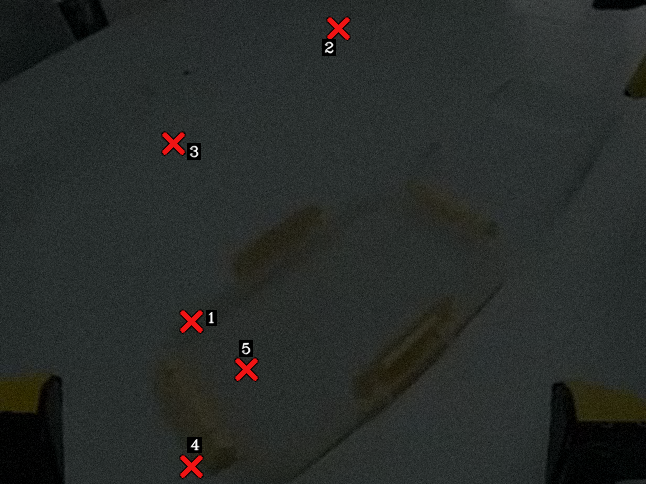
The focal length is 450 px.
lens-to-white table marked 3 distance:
0.399m
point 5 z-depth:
0.221m
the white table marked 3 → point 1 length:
0.215m
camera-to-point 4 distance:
0.186m
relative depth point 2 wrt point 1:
0.293m
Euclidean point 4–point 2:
0.534m
